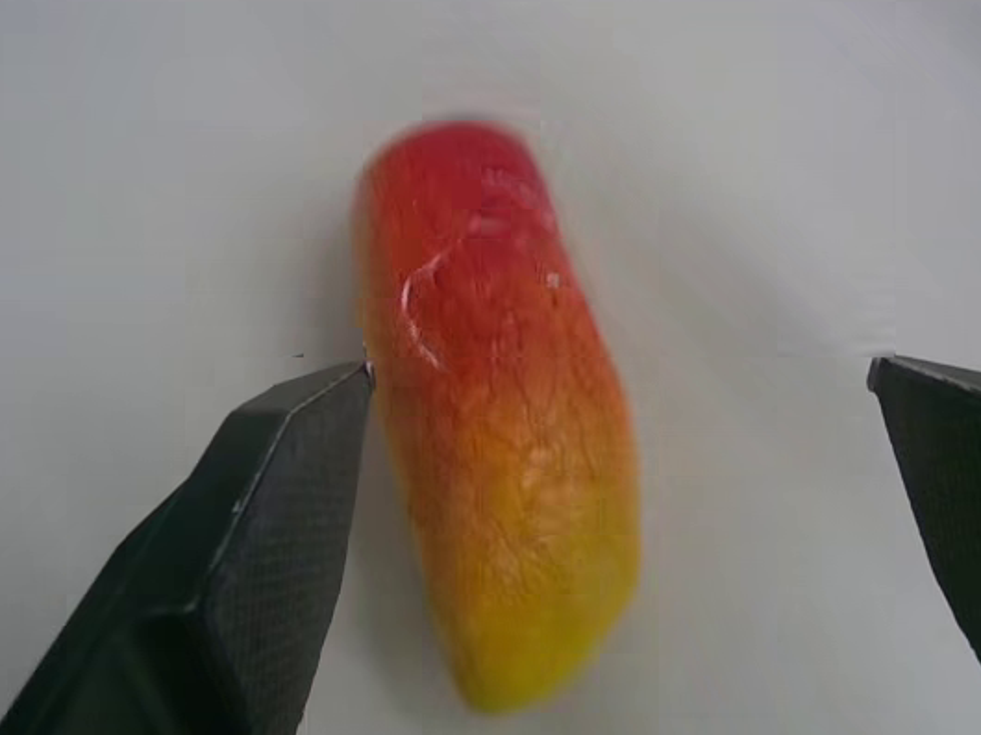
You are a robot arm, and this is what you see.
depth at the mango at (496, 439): 5.1 inches.
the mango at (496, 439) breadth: 1.9 inches.
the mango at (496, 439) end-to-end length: 4.6 inches.
